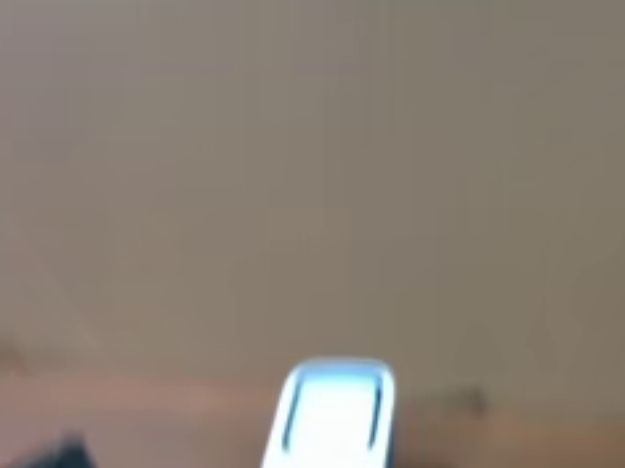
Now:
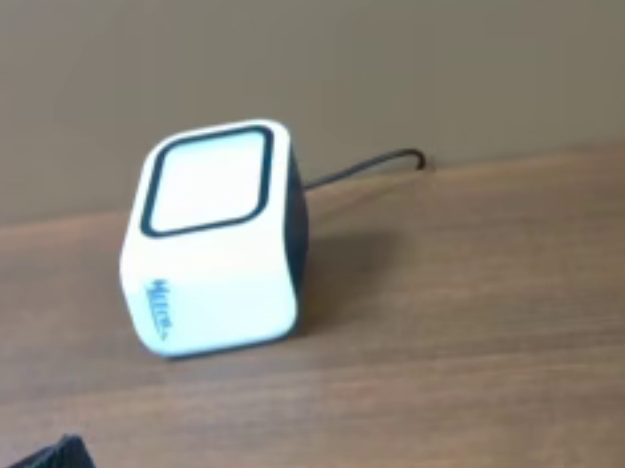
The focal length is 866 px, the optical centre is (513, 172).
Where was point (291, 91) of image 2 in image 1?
[392, 330]
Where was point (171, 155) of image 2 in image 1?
[307, 379]
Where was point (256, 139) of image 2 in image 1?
[371, 379]
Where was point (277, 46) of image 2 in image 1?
[390, 297]
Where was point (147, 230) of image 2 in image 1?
[285, 446]
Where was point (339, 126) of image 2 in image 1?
[422, 363]
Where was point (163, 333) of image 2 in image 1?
out of view
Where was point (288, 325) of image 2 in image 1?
out of view
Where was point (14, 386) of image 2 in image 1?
out of view
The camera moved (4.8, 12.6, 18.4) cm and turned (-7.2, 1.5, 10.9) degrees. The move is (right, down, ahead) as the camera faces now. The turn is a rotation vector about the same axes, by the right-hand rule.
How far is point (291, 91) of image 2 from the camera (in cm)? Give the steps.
Match in image 1: (392, 330)
Lens distortion: small
Without the rotation = (392, 330) rotated by (7.2, -1.5, -10.9) degrees = (393, 242)
Shift in y = 242 − 91 = 151 px
Pixels from centre = 242 − 172 = 70 px
Depth = (focal length × move down − pixels from centre × move ahead) / shift = (866 × 12.6 − 70 × 18.4) / 151 = (10911.6 − 1288) / 151 = 9623.6 / 151 = 63.7 cm
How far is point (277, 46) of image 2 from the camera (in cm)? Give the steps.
Match in image 1: (390, 297)
Lens distortion: small
Without the rotation = (390, 297) rotated by (7.2, -1.5, -10.9) degrees = (384, 211)
Shift in y = 211 − 46 = 165 px
Pixels from centre = 211 − 172 = 39 px
Depth = (focal length × move down − pixels from centre × move ahead) / shift = (866 × 12.6 − 39 × 18.4) / 165 = (10911.6 − 717.6) / 165 = 10194 / 165 = 61.8 cm
